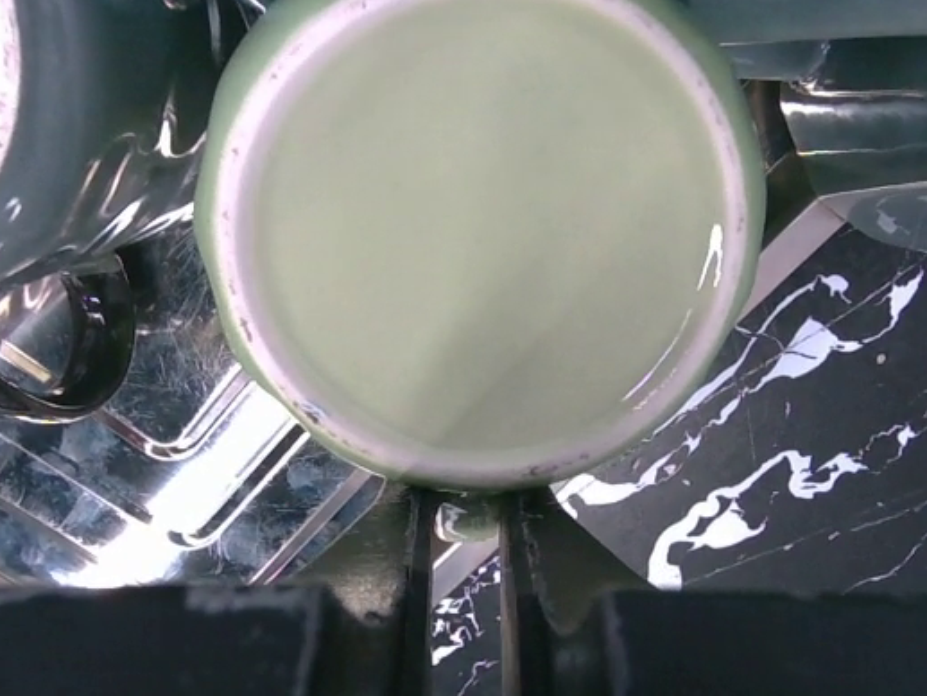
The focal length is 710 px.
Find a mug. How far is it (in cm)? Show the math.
Location: (481, 192)
Edges: (196, 208), (762, 208)
Span in the image = 762 - 196 = 566 px
Real span ≈ 7.6 cm
Depth = focal length × real span / span in the image = 710 × 7.6 / 566 = 9.5 cm
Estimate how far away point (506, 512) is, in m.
0.104
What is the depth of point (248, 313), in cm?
9.4
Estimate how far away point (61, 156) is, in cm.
9.2
